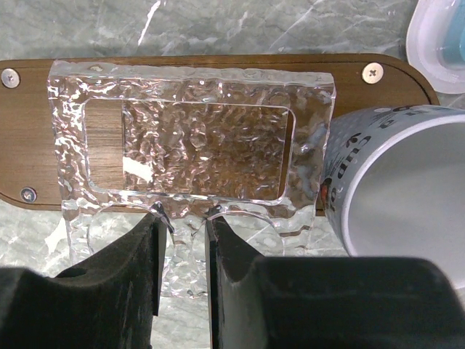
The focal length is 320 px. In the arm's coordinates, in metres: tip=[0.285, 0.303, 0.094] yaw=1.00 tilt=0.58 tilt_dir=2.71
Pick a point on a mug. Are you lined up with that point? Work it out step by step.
Mug: pixel (410, 189)
Spot straight below the gripper: (186, 212)
Offset right in the picture ≈ 0.113 m
Offset up in the picture ≈ 0.005 m
Picture right, in the arm's axes = (cos(yaw), sin(yaw)) = (cos(1.00), sin(1.00)) = (0.540, 0.841)
Picture up, in the arm's axes = (-sin(yaw), cos(yaw)) = (-0.841, 0.540)
Move = offset right × picture right + offset up × picture up = 0.113 × (0.540, 0.841) + 0.005 × (-0.841, 0.540) = (0.057, 0.098) m
Target = tip + move = (0.285, 0.303) + (0.057, 0.098) = (0.342, 0.401) m
Distance to move = √(0.057² + 0.098²) = 0.113 m
Lined up (within 0.02 m)? 0.113 ≥ 0.02, so no
